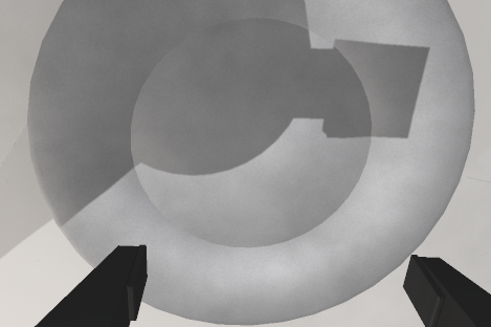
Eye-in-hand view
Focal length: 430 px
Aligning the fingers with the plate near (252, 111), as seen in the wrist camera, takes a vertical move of 1.8cm up.
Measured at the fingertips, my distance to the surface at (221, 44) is 11.4cm.
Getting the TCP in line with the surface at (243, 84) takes 0.7cm left and 3.2cm up.
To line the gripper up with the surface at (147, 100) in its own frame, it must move 2.5cm up.
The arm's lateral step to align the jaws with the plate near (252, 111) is 0.2cm left.
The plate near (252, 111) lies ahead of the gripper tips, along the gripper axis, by 10.0cm.
